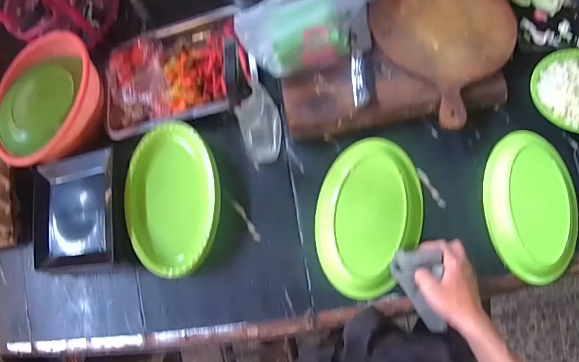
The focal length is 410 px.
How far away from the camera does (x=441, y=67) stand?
0.612 metres

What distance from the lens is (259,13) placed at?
59.3 cm

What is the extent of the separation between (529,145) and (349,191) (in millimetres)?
302

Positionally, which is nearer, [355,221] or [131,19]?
[355,221]

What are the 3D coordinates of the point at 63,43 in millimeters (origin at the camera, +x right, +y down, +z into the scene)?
(-417, -255, 644)

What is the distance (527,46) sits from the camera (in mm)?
640

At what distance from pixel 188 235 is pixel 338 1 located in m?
0.442

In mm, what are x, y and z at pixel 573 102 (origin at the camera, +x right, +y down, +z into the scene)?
(476, -145, 572)

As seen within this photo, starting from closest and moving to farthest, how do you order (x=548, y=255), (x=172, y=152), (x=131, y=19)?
(x=548, y=255)
(x=172, y=152)
(x=131, y=19)

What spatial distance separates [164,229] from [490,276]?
1.734 ft

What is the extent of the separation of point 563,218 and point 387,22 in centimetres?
43.6

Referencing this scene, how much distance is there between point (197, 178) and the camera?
2.077ft

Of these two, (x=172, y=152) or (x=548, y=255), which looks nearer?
(x=548, y=255)

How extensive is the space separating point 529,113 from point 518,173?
0.435ft

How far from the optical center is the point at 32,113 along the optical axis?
0.636 m

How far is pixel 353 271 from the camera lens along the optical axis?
590mm

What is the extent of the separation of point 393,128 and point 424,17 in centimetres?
20.7

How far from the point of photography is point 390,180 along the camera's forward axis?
60.7 cm

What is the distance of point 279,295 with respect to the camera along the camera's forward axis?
0.621m

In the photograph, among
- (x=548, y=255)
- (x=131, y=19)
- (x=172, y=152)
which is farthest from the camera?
(x=131, y=19)

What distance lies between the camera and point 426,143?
646 mm

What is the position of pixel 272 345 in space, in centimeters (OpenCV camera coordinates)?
(-6.6, 55.0, 130.7)
